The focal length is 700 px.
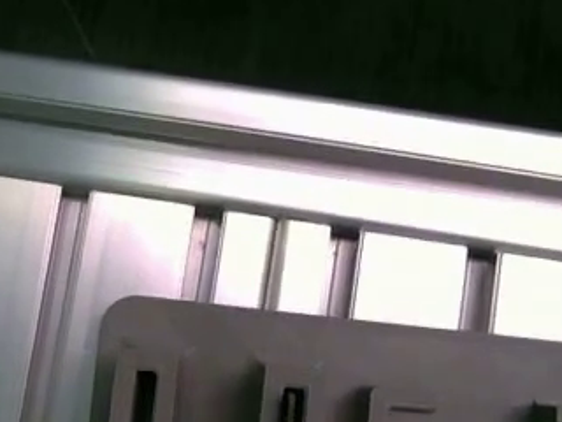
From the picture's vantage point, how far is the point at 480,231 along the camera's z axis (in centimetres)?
21.1

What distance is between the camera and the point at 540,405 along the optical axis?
19.6 centimetres

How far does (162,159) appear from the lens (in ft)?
0.667

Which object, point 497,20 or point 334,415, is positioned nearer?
point 334,415

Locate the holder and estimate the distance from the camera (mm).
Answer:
(457, 380), 196 mm

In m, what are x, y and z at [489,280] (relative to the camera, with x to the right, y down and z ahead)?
(0.060, 0.021, 0.211)

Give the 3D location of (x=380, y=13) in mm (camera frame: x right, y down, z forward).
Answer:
(140, -283, 1060)

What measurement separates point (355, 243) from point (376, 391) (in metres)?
0.045

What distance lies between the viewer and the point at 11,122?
0.199 meters

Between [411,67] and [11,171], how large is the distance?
0.912m

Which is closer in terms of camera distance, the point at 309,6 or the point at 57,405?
the point at 57,405

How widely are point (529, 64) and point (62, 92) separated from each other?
98.3 cm

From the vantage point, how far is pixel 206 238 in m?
0.203

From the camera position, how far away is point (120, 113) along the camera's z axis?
7.95 inches

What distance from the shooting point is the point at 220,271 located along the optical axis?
0.658 feet

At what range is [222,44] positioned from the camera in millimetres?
1022

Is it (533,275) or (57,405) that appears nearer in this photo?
(57,405)

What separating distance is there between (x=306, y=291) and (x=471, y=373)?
0.167 feet
